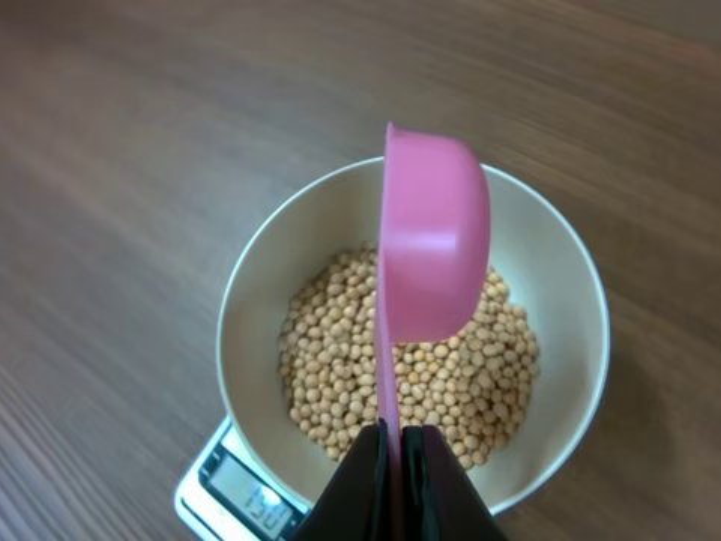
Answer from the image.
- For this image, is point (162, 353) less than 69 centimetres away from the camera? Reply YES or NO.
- YES
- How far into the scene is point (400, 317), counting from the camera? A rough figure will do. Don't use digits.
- fourteen centimetres
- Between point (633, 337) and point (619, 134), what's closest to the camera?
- point (633, 337)
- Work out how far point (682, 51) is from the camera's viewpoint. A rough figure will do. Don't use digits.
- thirty-six centimetres
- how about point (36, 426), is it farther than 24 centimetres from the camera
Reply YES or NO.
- YES
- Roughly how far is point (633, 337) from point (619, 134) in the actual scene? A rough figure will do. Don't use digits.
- fifteen centimetres
